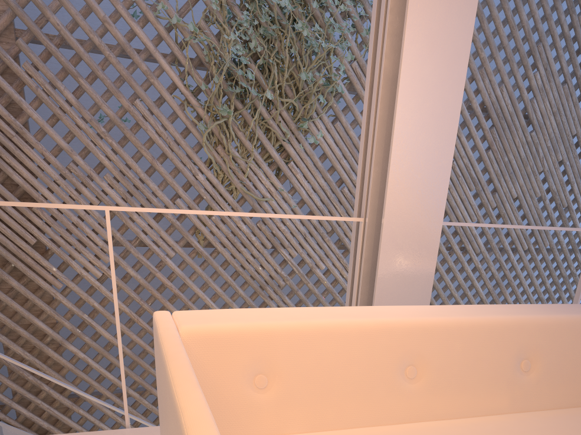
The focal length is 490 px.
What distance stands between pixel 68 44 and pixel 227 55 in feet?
2.14

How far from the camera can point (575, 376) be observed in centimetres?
81

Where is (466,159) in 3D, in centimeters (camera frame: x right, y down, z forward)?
(103, -31, 320)

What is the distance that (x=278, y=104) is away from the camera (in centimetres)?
267

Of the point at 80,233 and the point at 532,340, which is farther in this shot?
the point at 80,233

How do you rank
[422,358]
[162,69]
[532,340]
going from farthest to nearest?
[162,69] → [532,340] → [422,358]

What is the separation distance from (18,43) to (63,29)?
7.1 inches

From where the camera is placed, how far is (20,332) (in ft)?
7.30

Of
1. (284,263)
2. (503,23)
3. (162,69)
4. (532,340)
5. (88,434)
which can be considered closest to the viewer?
(532,340)

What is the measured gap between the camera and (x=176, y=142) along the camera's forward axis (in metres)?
2.57

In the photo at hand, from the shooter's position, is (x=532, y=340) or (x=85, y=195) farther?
(x=85, y=195)

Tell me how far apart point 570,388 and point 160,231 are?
203cm

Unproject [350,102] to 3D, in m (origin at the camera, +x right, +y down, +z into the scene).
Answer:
(0.30, -0.53, 2.87)

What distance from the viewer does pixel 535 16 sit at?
3.32 meters

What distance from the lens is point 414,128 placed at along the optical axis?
1145 millimetres

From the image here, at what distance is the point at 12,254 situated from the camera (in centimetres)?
231

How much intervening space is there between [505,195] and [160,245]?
2.19m

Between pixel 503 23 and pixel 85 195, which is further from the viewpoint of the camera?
pixel 503 23

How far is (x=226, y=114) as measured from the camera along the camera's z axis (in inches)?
102

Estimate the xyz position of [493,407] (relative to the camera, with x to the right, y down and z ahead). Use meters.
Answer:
(0.34, 0.29, 0.75)

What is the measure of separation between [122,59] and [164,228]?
3.44 ft

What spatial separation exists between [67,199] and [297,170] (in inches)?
43.8

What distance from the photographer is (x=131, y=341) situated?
2.49 meters
